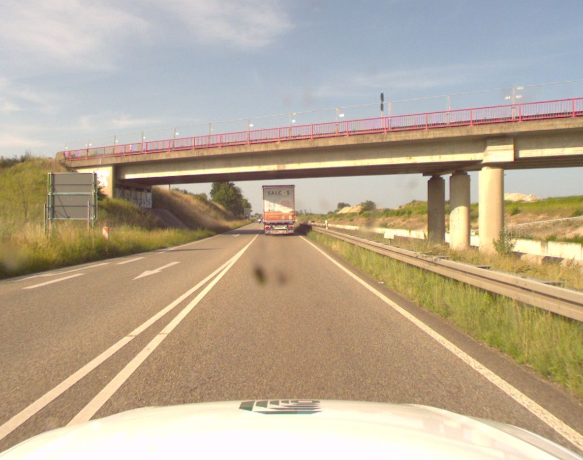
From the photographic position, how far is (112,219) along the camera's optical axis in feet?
114

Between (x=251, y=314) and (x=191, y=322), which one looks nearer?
(x=191, y=322)

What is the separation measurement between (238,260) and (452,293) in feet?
35.5

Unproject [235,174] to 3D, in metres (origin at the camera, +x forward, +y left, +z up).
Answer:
(39.99, 4.66, 4.47)

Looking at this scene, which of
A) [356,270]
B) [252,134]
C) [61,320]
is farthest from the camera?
[252,134]

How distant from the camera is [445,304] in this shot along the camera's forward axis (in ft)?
25.6

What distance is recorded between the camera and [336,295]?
9.70 metres

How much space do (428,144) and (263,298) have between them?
23.6 metres

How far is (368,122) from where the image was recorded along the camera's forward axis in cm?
3093

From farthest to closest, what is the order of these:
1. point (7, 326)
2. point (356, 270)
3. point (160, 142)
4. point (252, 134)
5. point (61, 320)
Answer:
1. point (160, 142)
2. point (252, 134)
3. point (356, 270)
4. point (61, 320)
5. point (7, 326)

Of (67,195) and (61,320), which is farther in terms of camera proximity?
(67,195)

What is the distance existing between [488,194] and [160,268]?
20825 millimetres

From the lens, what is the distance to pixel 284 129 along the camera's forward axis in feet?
111

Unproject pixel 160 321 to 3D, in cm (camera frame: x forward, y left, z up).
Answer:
(722, 194, -133)

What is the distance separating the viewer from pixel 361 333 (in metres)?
6.49

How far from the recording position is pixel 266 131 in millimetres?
34417

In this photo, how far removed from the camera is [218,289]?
34.9 ft

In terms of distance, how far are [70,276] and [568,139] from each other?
2568 cm

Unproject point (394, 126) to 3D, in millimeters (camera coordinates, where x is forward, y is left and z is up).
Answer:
(30225, -6234, 6289)

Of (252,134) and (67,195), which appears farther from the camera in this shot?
(252,134)

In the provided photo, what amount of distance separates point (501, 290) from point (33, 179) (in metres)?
39.6

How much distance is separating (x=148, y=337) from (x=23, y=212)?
1252 inches

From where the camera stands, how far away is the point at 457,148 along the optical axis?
29.6 meters
